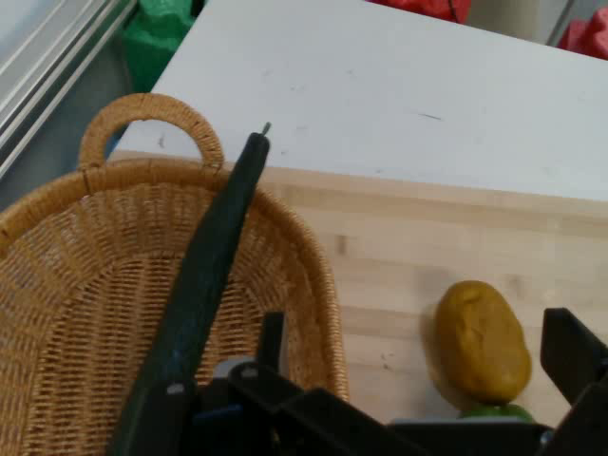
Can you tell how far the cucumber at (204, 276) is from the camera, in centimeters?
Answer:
40.1 cm.
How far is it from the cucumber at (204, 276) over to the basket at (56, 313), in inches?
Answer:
~5.1 in
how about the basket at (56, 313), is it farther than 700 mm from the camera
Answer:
no
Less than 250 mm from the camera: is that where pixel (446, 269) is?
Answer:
no
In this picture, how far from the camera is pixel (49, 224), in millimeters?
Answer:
Pixel (49, 224) sits about 439 mm away.
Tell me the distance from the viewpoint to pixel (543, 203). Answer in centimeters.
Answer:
Its depth is about 55.6 cm.
